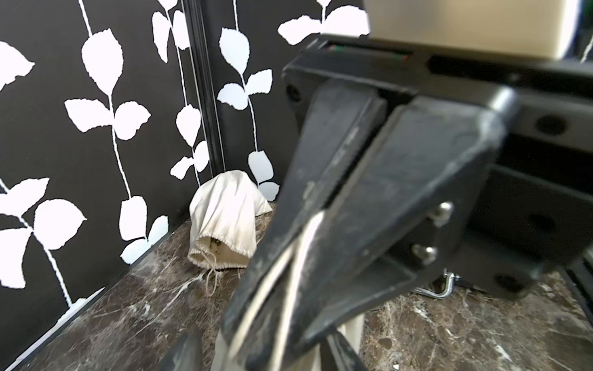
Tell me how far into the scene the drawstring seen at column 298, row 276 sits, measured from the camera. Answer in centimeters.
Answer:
6.7 cm
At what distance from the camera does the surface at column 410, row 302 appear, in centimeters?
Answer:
44.3 cm
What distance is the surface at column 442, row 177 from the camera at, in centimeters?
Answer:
6.6 cm
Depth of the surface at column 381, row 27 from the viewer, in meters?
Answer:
0.098 m
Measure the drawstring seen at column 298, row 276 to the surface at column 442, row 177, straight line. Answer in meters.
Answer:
0.039 m
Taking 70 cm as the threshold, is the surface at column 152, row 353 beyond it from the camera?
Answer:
No
